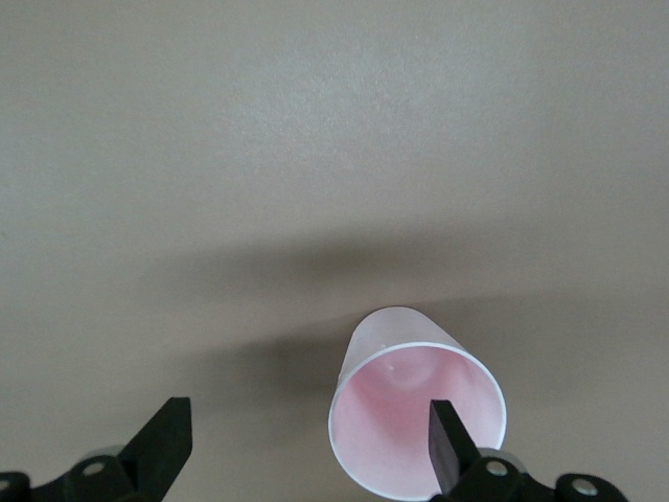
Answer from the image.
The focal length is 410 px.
Q: Under 0.04 m from my fingertips to the pink cup?
A: No.
